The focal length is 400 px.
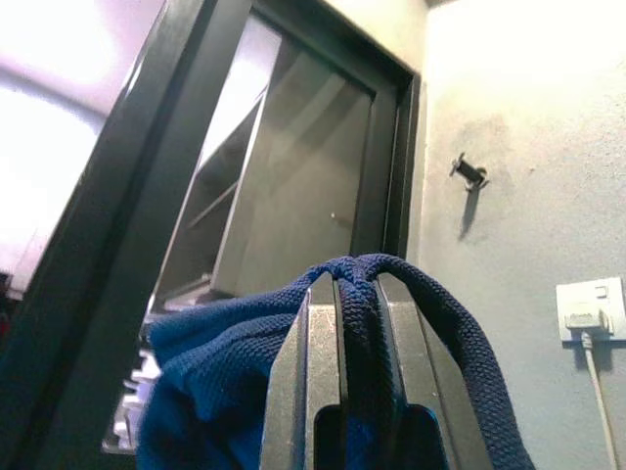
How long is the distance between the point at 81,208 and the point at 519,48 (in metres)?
0.898

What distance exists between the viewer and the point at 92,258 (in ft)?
1.624

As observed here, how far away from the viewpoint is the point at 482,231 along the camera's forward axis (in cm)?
73.9

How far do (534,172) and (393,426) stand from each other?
0.743 m

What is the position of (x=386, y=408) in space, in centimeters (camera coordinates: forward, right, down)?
(8.2, 1.5, 3.7)

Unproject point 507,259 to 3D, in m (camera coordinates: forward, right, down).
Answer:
(0.676, 0.332, 0.051)

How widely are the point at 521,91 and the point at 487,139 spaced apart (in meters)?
0.113

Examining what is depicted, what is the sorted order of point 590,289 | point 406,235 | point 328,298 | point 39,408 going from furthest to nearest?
point 406,235, point 590,289, point 39,408, point 328,298

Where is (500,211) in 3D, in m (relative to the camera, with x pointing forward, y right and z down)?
(0.726, 0.343, -0.036)

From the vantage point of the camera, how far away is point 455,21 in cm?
109.6

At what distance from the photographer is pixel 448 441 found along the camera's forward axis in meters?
0.060

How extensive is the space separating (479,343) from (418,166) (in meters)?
0.871

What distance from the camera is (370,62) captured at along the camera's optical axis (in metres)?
0.971

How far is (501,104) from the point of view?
0.830m

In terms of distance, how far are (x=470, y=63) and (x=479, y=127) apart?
0.724 ft

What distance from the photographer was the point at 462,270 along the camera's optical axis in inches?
29.28

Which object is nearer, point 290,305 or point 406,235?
point 290,305

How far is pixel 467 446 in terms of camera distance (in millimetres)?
62

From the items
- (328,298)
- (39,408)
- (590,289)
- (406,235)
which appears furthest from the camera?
(406,235)

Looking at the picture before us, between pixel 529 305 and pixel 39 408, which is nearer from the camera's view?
pixel 39 408

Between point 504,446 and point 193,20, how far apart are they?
0.762 metres

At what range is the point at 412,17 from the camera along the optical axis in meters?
1.099
